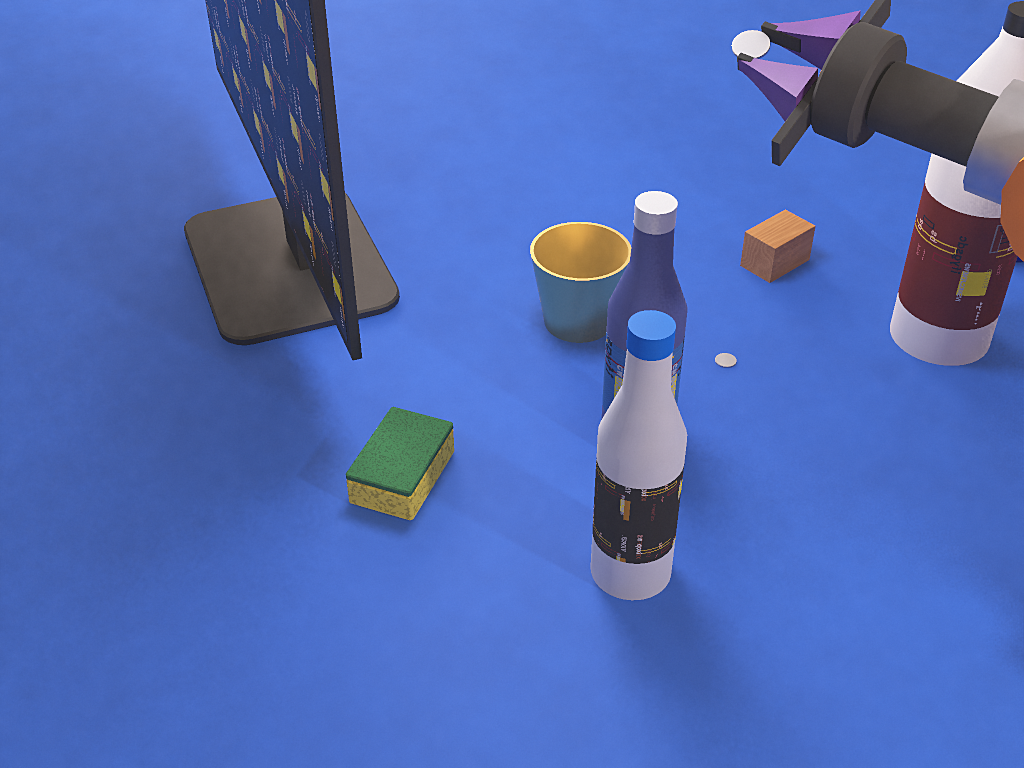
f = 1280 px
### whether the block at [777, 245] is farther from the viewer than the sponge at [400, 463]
Yes

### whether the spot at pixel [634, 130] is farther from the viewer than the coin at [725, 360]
Yes

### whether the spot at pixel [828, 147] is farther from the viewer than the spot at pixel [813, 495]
Yes

